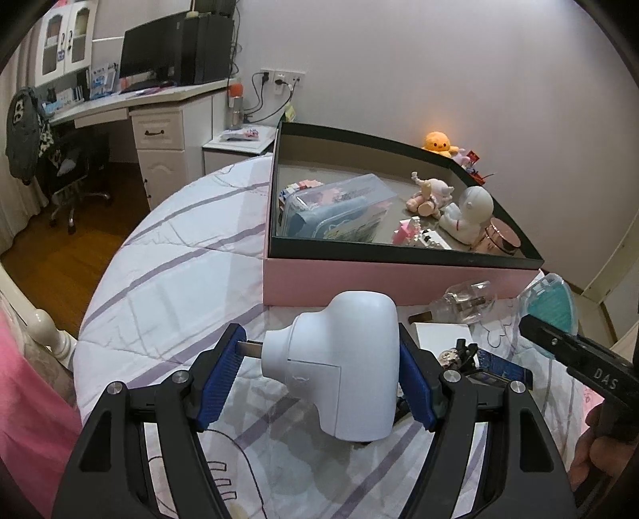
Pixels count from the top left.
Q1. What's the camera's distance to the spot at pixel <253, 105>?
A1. 114.6 cm.

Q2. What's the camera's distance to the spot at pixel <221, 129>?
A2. 108.9 cm.

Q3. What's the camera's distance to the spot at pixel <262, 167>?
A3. 29.8 cm.

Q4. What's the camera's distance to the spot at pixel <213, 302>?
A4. 15.4 cm.

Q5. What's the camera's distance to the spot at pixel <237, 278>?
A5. 17.2 cm.

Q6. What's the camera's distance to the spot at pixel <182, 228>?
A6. 19.6 cm.

